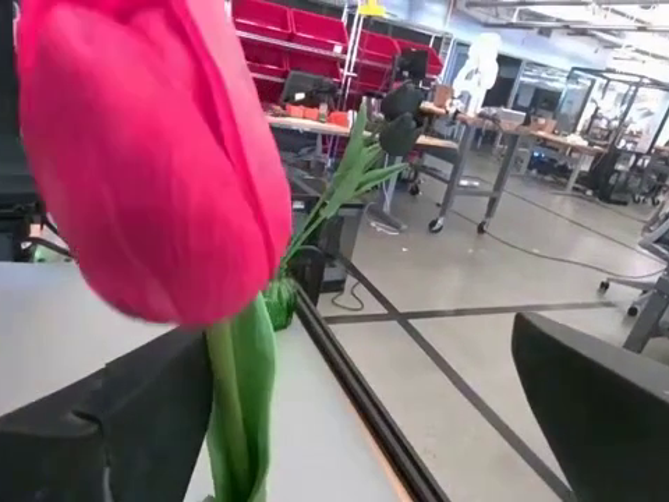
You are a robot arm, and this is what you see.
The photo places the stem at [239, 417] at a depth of 104 mm.
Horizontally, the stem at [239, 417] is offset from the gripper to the left.
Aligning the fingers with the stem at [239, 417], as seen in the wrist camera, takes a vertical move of 16 mm down.
